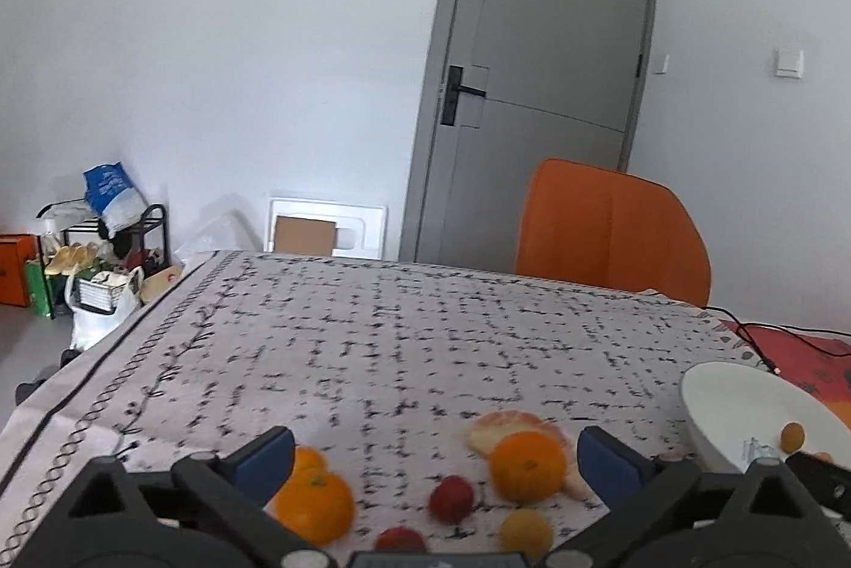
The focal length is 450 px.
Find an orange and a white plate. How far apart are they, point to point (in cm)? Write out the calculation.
Orange: at (528, 464), depth ~ 22.9 cm
White plate: at (733, 404), depth ~ 34.1 cm
Offset in the image plane ~ 21.8 cm
Depth offset = 34.1 - 22.9 = 11.2 cm
Total distance = sqrt(offset in the image plane**2 + depth offset**2) = sqrt(21.8**2 + 11.2**2) = 24.5 cm
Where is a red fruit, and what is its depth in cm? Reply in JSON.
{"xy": [450, 502], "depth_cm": 21.7}
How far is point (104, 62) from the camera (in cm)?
125.3
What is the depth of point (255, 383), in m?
0.29
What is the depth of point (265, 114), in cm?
149.2
